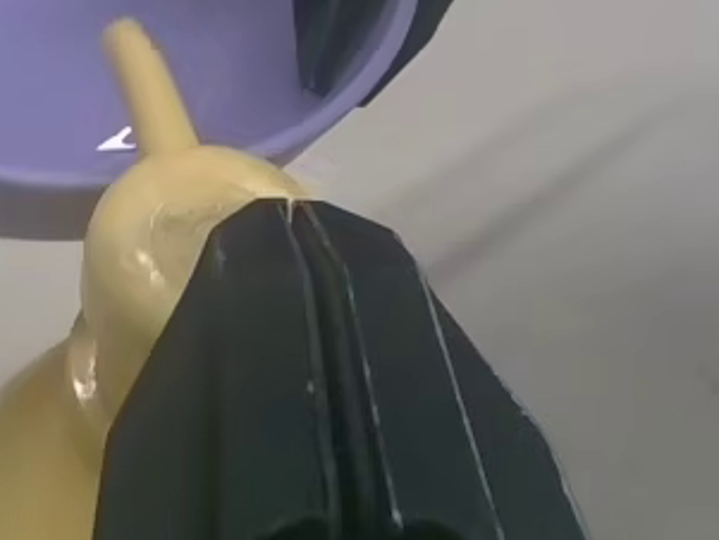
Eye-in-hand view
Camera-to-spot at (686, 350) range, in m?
About 0.381 metres
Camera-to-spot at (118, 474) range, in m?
About 0.065 metres
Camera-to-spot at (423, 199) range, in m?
About 0.383 metres
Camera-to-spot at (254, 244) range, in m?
About 0.079 metres
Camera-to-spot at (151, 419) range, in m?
About 0.067 metres
